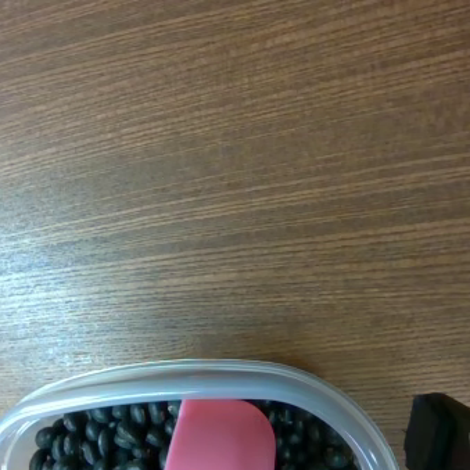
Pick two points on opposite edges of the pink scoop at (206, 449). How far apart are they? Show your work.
True size ≈ 3.8 cm
Endpoints: (169, 449), (275, 449)
Size in the image = 275 − 169 = 106 px
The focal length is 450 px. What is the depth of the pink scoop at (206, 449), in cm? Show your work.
Distance = focal length × true size ÷ size in the image = 450 × 3.8 ÷ 106 = 16.1 cm
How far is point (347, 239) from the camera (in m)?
0.21
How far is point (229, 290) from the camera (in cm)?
22.6
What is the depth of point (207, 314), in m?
0.23
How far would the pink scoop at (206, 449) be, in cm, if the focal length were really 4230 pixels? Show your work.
Distance = focal length × true size ÷ size in the image = 4230 × 3.8 ÷ 106 = 151.6 cm
